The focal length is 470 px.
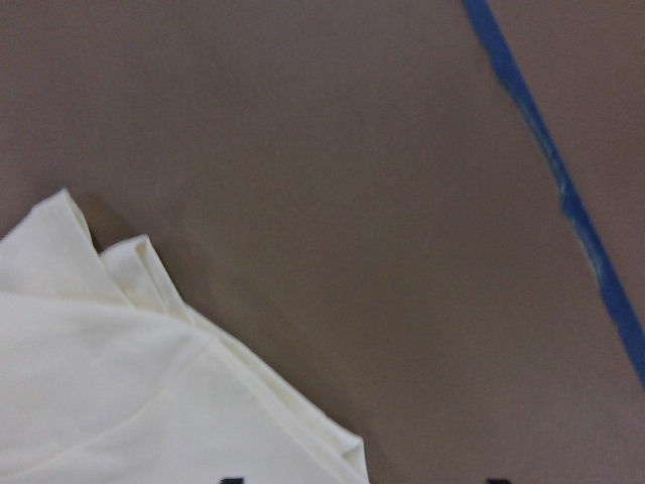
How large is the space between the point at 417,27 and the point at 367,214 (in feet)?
0.29

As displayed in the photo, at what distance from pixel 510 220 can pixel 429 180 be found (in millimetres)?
42

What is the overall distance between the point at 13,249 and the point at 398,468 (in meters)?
0.23

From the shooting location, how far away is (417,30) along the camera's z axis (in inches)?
8.56

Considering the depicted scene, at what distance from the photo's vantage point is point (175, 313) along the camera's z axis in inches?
9.41

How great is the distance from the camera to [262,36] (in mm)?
227

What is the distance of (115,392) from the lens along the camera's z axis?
24.7cm

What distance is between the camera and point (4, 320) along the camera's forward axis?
9.92 inches

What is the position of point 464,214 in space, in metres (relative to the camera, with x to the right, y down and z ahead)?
(0.066, -0.012, 0.220)

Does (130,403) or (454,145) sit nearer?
(454,145)

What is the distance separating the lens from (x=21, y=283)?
0.819 feet

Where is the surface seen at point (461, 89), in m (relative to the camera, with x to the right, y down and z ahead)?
(0.064, -0.070, 0.217)

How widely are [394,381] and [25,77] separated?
0.25m

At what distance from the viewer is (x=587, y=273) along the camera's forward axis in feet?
0.70

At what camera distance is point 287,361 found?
0.23m

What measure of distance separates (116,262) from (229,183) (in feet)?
0.24

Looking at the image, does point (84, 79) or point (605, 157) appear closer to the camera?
point (605, 157)

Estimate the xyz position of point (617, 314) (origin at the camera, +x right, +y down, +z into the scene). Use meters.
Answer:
(0.135, 0.034, 0.214)

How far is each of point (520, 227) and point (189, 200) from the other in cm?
16.1

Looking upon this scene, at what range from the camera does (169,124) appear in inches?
9.24
